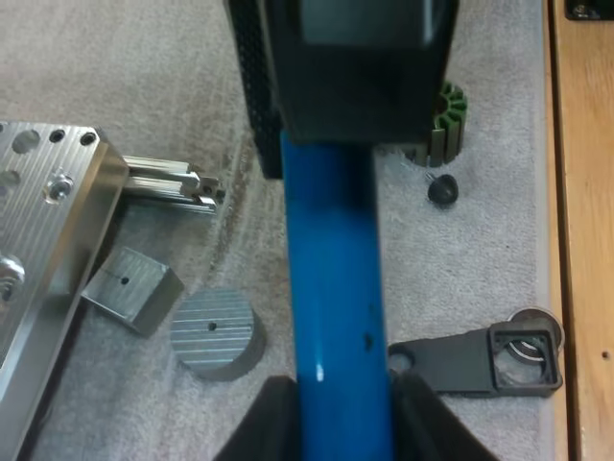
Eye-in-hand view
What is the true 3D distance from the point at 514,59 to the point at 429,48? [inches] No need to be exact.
15 in
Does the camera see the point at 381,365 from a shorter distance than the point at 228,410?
yes
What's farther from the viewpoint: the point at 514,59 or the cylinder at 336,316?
the point at 514,59
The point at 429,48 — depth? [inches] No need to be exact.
3 in
